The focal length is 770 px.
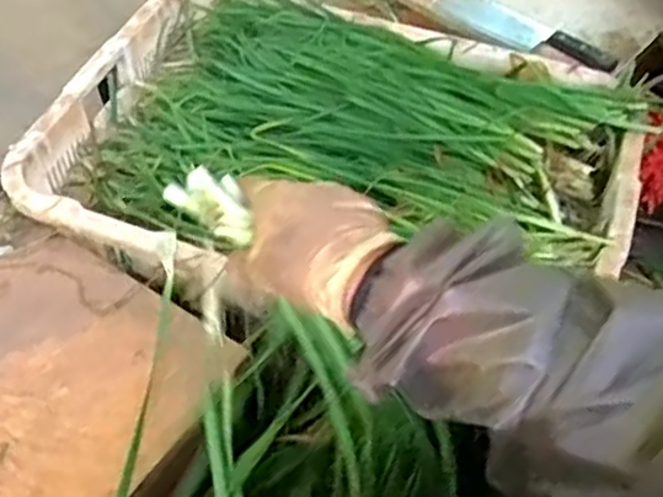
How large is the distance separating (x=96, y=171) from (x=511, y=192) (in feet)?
1.70

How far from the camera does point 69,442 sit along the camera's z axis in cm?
70.9

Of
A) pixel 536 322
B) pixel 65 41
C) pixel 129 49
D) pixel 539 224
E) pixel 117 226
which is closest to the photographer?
pixel 536 322

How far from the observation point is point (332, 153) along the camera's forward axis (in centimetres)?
95.3

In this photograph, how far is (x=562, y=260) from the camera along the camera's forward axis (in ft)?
2.71

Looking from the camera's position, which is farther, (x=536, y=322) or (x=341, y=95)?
(x=341, y=95)

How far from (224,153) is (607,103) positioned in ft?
1.52

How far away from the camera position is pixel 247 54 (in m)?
1.06

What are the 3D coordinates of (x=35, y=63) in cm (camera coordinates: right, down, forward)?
(-56.1, -35.0, 142.1)

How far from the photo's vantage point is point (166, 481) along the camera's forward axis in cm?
70.3

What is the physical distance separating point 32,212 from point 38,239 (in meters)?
0.04

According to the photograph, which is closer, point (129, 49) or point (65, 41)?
point (129, 49)

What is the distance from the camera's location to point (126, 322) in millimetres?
789

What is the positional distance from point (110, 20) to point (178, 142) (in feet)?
2.09

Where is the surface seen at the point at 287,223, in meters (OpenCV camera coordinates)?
(-0.026, -0.015, 0.451)

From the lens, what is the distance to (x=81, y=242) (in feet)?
2.83

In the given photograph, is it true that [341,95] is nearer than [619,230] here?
No

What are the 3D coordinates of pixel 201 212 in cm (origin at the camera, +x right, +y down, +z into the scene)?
(-8.2, -2.3, 47.9)

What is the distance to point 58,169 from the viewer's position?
3.181 feet

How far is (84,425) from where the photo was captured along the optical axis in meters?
0.72

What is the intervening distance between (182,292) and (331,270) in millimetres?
415

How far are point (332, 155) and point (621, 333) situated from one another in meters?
0.60

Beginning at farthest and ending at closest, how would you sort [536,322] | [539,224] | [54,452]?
[539,224] → [54,452] → [536,322]
